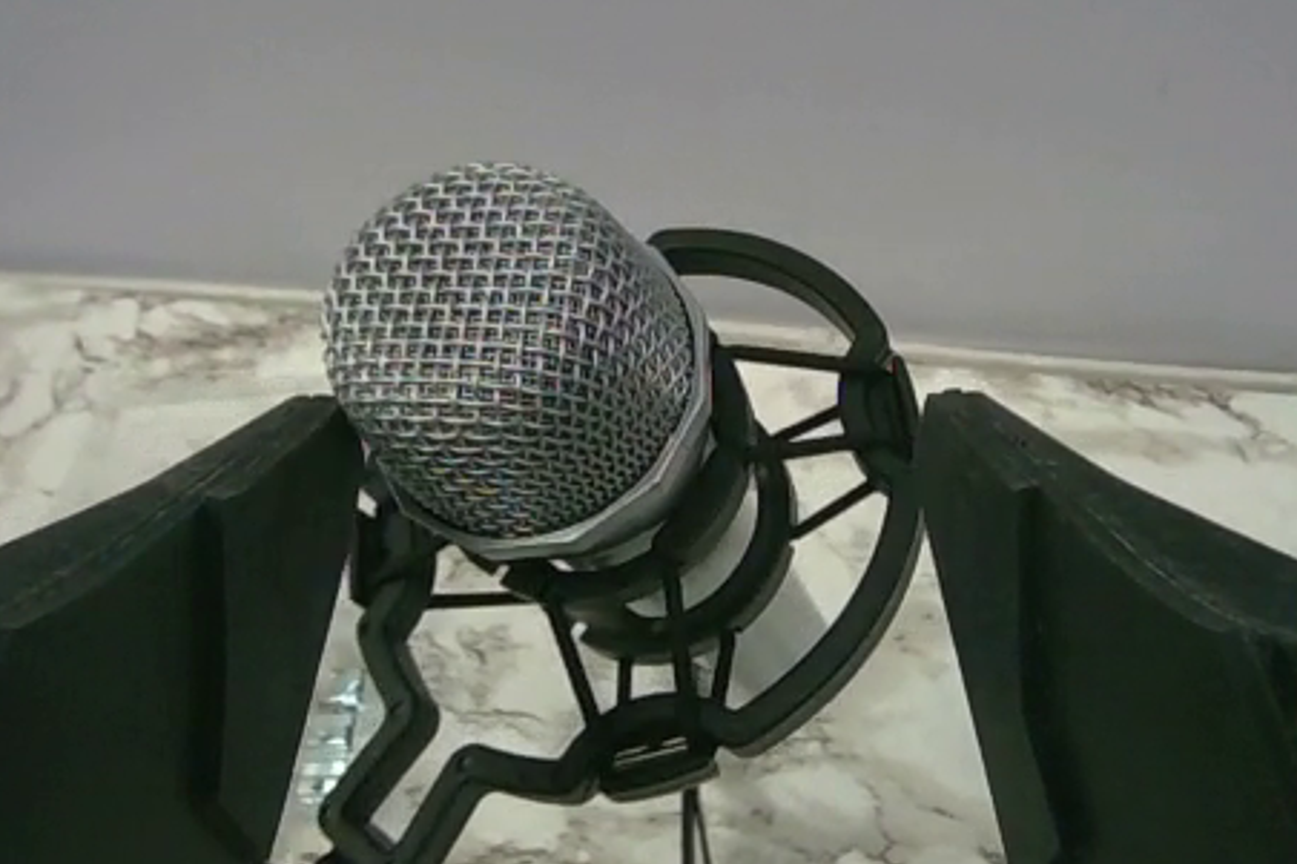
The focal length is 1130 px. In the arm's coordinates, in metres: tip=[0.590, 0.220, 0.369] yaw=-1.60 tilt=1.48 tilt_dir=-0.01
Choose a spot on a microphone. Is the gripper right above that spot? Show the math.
Microphone: pixel (509, 348)
Where the gripper would land: (636, 421)
Gap right in the picture ≈ -0.009 m
Gap up in the picture ≈ 0.000 m
Picture right, in the arm's axes = (cos(yaw), sin(yaw)) = (cos(-1.60), sin(-1.60)) = (-0.029, -1.000)
Picture up, in the arm's axes = (-sin(yaw), cos(yaw)) = (1.000, -0.029)
Move = gap right · picture right + gap up · picture up = -0.009 · (-0.029, -1.000) + 0.000 · (1.000, -0.029) = (0.000, 0.009) m
New position = tip + move = (0.590, 0.220) + (0.000, 0.009) = (0.590, 0.229) m
Distance to move = √(0.000² + 0.009²) = 0.009 m
Lined up (within 0.02 m)? 0.009 < 0.02, so yes
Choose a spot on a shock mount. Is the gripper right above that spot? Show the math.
Shock mount: pixel (873, 414)
Where the gripper would land: (636, 421)
Gap right in the picture ≈ 0.031 m
Gap up in the picture ≈ 0.014 m
Picture right, in the arm's axes = (cos(yaw), sin(yaw)) = (cos(-1.60), sin(-1.60)) = (-0.029, -1.000)
Picture up, in the arm's axes = (-sin(yaw), cos(yaw)) = (1.000, -0.029)
Move = gap right · picture right + gap up · picture up = 0.031 · (-0.029, -1.000) + 0.014 · (1.000, -0.029) = (0.013, -0.031) m
New position = tip + move = (0.590, 0.220) + (0.013, -0.031) = (0.603, 0.189) m
Distance to move = √(0.013² + (-0.031)²) = 0.034 m
Lined up (within 0.02 m)? 0.034 ≥ 0.02, so no
